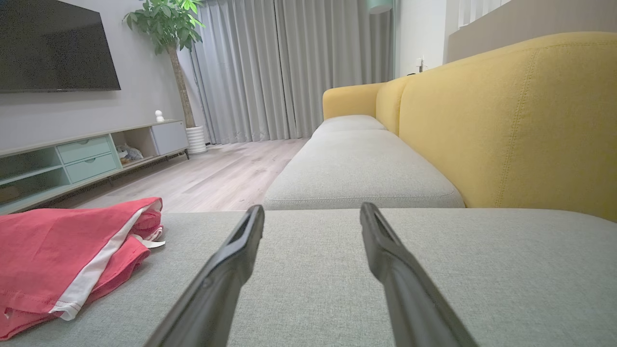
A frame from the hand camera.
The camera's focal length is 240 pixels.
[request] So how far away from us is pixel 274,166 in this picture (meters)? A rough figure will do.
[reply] Looks like 2.27 meters.
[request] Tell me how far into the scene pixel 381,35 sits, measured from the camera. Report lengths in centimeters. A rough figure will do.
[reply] Maybe 315 centimeters.
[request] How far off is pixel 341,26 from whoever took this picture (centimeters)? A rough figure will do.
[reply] That's 317 centimeters.
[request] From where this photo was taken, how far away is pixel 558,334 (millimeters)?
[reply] The camera is 197 millimeters from pixel 558,334.
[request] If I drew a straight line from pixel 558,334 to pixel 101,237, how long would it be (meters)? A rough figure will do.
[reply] ~0.54 meters
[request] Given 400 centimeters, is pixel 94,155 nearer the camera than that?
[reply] Yep.
